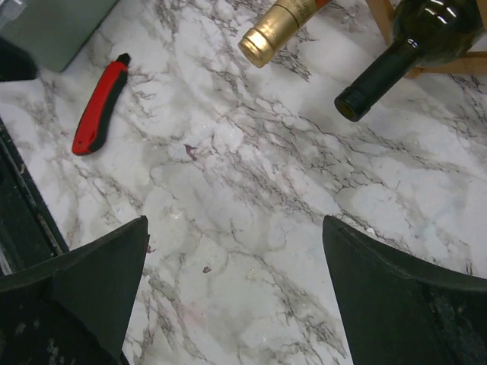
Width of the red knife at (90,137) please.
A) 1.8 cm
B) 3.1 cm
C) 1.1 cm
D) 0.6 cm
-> B
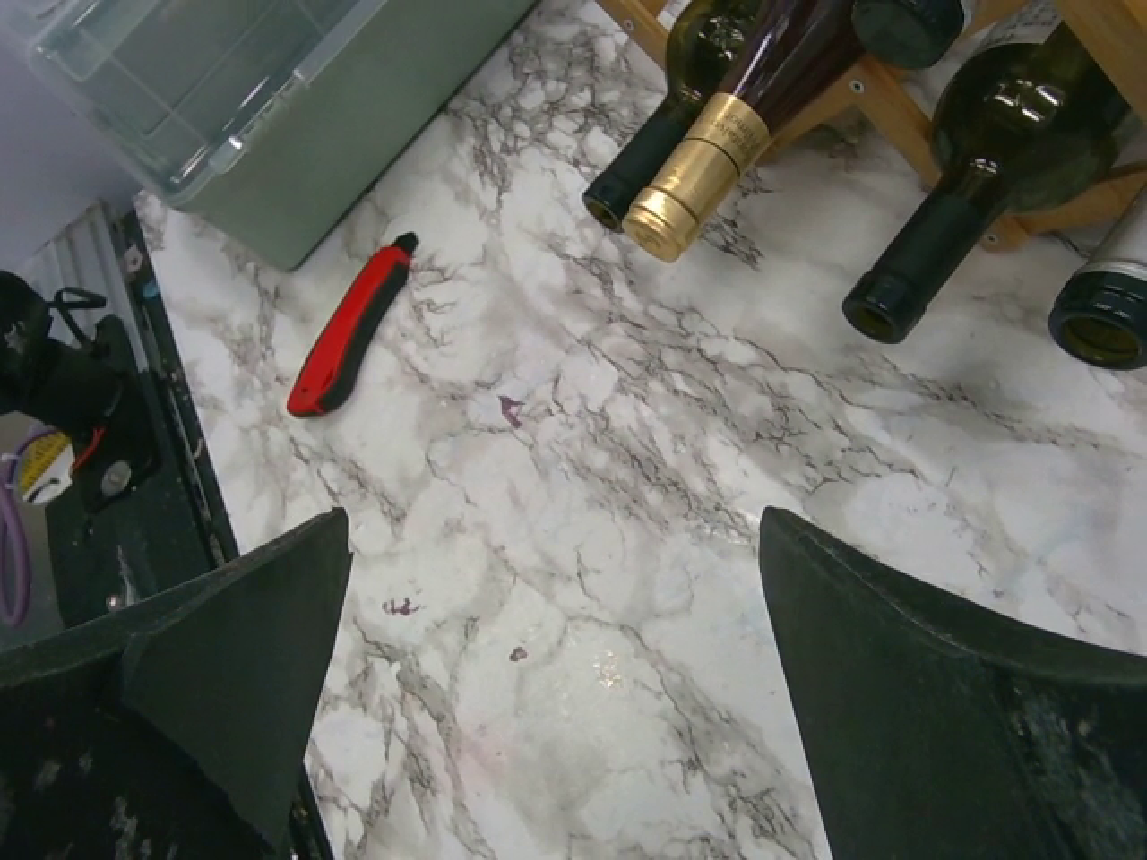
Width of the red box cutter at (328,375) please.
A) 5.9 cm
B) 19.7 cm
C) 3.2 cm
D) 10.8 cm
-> C
